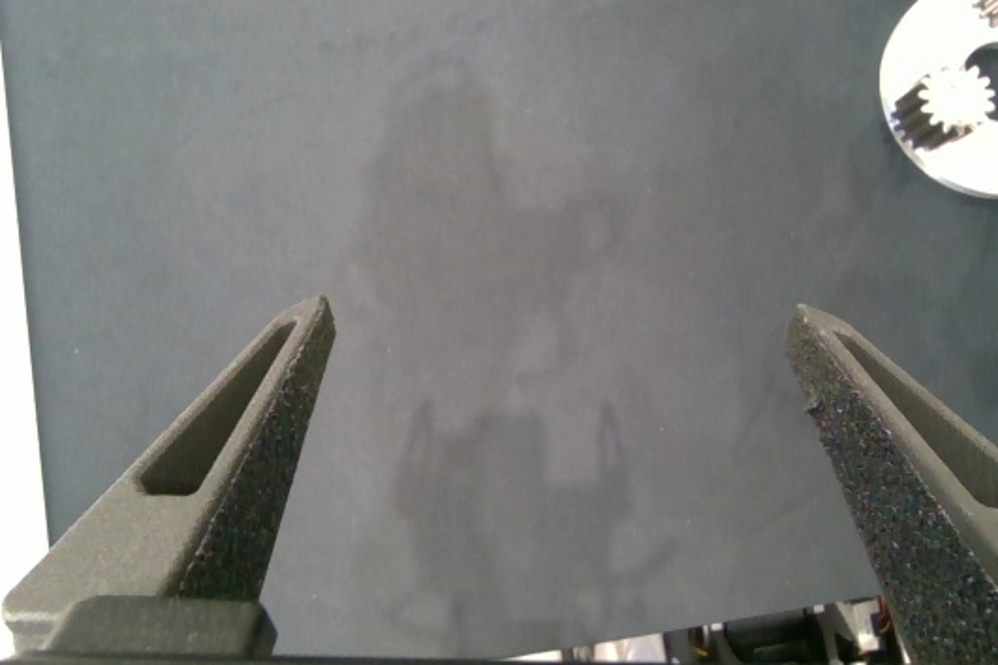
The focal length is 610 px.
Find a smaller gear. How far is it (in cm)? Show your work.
Location: (946, 104)
Edges: (923, 78), (964, 134)
Size in the image = sqrt((964 - 923)**2 + (134 - 78)**2) = 69 px
Physical size ~ 4.0 cm
Distance from the camera = focal length * physical size / size in the image = 610 * 4.0 / 69 = 35.4 cm
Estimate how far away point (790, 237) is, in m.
0.364
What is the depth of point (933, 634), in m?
0.081
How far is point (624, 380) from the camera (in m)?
0.354
